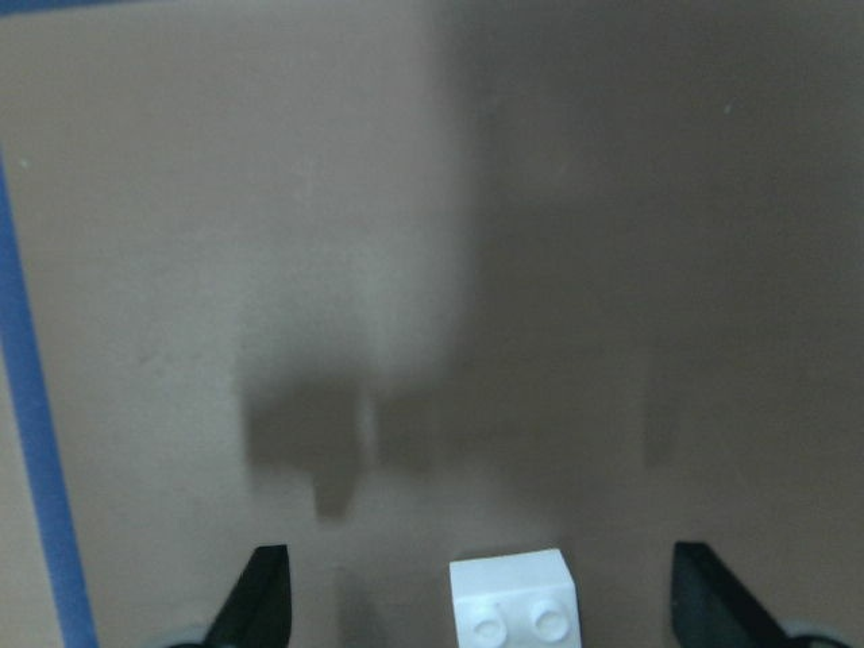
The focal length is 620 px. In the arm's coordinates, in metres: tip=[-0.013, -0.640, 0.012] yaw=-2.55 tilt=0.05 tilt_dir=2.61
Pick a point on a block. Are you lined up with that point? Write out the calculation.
Block: pixel (515, 601)
Going straight down, the gripper lands at: (478, 524)
Offset right in the image ≈ 0.008 m
Offset up in the image ≈ -0.014 m
Image right, in the arm's axes = (cos(yaw), sin(yaw)) = (cos(-2.55), sin(-2.55)) = (-0.830, -0.558)
Image up, in the arm's axes = (-sin(yaw), cos(yaw)) = (0.558, -0.830)
Move = offset right * image right + offset up * image up = 0.008 * (-0.830, -0.558) + (-0.014) * (0.558, -0.830) = (-0.014, 0.007) m
Target = tip + move = (-0.013, -0.640) + (-0.014, 0.007) = (-0.027, -0.633) m
Length of the move = sqrt((-0.014)^2 + 0.007^2) = 0.016 m
Lined up (within 0.02 m)? 0.016 < 0.02, so yes
